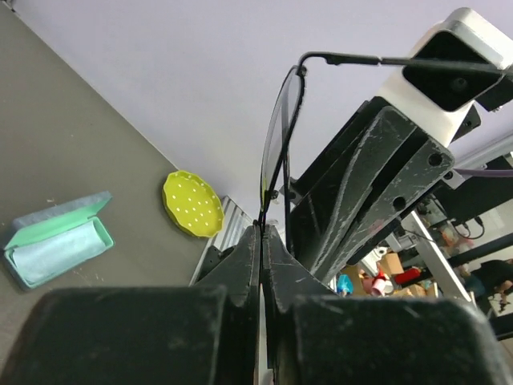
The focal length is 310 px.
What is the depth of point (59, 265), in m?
0.500
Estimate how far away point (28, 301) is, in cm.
44.5
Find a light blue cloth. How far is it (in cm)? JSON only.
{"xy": [40, 261], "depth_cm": 48.0}
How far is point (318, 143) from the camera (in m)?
0.819
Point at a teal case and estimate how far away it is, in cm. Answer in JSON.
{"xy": [56, 224], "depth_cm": 47.7}
